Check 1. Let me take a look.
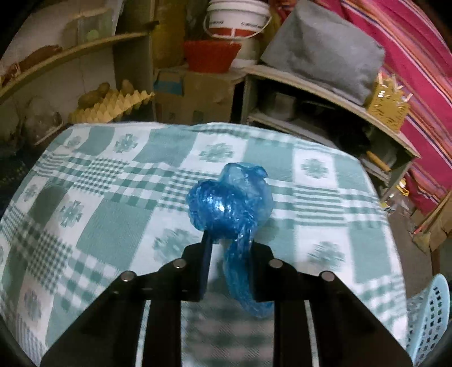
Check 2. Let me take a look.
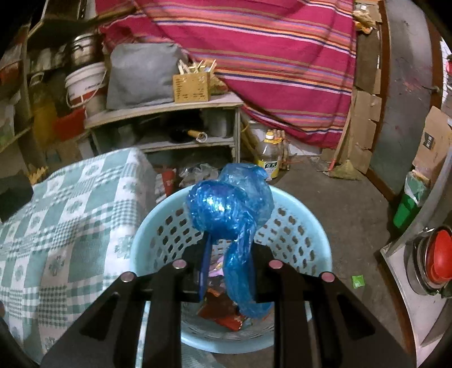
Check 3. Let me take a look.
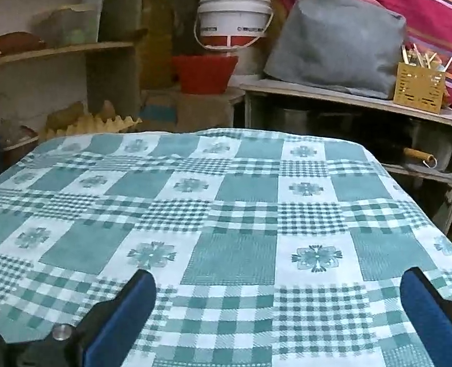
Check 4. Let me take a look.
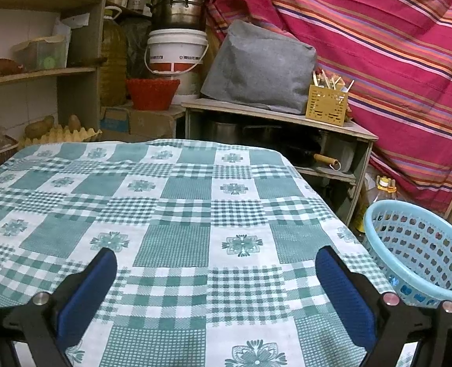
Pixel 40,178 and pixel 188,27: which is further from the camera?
Pixel 188,27
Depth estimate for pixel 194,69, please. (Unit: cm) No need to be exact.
About 106cm
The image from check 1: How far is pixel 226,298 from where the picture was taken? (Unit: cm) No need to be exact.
About 13cm
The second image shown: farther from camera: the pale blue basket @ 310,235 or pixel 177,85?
Pixel 177,85
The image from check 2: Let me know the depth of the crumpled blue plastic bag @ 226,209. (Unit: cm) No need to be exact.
About 10cm
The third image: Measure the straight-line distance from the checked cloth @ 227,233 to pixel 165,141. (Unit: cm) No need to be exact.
About 31cm
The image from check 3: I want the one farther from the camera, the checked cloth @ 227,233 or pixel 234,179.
Pixel 234,179
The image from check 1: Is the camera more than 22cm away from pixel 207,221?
No
